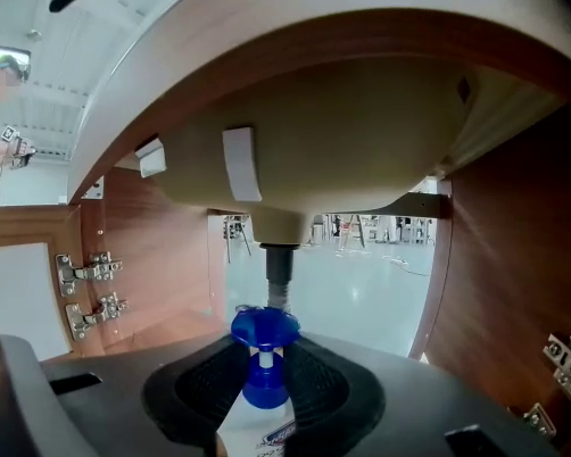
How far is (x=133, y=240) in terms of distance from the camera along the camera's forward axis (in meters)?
0.245

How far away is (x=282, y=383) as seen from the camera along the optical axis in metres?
0.086

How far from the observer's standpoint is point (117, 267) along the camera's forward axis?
0.206 m

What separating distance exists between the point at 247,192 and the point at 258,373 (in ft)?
0.459

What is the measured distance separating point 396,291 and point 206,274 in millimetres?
1139

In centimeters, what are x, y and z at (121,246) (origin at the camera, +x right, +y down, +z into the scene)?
(-28.5, 2.4, 22.1)

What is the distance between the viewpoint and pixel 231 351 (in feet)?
0.239

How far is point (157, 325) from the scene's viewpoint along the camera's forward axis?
0.869ft

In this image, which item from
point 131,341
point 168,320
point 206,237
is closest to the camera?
point 131,341

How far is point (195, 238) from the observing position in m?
0.395

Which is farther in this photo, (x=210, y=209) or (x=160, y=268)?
(x=210, y=209)

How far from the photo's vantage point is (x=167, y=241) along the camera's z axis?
319mm

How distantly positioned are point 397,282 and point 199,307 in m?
1.314

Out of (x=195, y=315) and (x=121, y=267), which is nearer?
(x=121, y=267)

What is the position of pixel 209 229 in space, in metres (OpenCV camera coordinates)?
(-0.207, -0.001, 0.446)

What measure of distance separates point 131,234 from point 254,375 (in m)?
0.317

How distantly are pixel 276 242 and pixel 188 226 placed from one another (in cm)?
28.2

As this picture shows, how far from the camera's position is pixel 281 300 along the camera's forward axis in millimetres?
216

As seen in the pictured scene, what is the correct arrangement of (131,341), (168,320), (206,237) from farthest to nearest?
1. (206,237)
2. (168,320)
3. (131,341)

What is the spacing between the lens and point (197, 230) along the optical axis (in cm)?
40.2

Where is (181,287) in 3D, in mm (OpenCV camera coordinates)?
(-245, 136, 346)

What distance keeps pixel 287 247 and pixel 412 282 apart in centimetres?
136.2

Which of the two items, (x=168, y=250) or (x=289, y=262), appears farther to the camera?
(x=168, y=250)
